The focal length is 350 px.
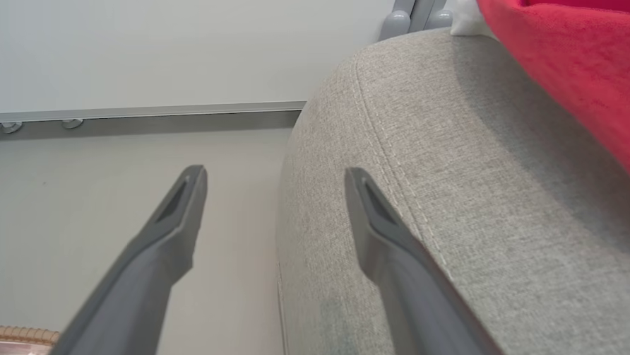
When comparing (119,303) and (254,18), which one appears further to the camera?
(254,18)

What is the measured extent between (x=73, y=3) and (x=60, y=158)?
27.8 cm

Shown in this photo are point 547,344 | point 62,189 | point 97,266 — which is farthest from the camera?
point 62,189

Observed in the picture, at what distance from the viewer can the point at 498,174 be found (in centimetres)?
16.0

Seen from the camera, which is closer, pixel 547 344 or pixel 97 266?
pixel 547 344

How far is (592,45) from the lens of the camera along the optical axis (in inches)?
4.71

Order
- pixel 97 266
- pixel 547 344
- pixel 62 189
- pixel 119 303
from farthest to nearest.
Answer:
pixel 62 189 > pixel 97 266 > pixel 547 344 > pixel 119 303

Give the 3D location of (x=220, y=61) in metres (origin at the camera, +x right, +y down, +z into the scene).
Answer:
(-0.143, -0.176, 0.500)

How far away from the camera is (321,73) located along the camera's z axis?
0.558m

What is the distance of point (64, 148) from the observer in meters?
0.556

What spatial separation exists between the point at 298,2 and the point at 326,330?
1.380 ft

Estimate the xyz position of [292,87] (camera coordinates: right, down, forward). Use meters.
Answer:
(-0.037, -0.148, 0.566)

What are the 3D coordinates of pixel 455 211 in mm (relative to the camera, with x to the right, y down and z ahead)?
(57, 14, 156)

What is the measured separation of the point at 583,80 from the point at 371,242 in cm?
9.5

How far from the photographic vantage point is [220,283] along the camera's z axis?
453 mm

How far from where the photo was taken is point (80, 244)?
45.4 cm

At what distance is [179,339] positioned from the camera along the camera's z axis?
1.326 ft

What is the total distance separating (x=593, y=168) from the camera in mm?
152

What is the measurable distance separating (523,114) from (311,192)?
0.387 feet

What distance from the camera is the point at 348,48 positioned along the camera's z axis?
53.1 cm

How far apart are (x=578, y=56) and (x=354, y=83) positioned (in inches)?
4.98

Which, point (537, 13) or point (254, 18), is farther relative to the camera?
point (254, 18)

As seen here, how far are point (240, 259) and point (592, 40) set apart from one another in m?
0.436
